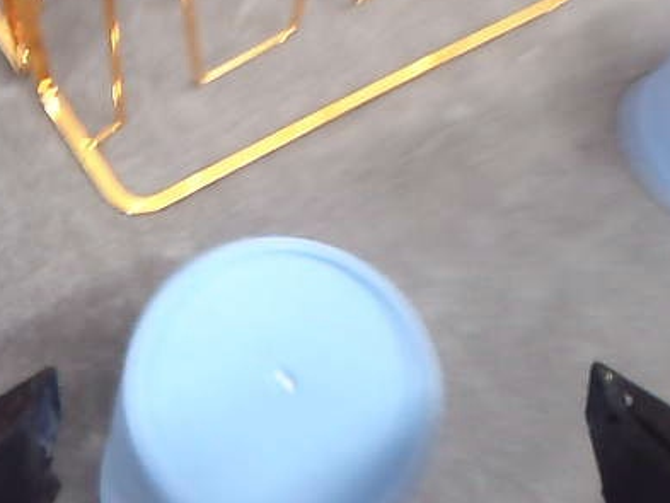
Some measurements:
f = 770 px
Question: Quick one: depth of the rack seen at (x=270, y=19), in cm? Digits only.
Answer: 31.8

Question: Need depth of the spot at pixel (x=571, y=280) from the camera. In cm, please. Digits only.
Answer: 28.9

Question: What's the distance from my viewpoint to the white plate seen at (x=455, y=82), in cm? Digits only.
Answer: Not in frame

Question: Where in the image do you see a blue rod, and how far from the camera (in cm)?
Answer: Blue rod not found

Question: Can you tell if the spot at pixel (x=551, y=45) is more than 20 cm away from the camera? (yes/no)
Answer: Yes

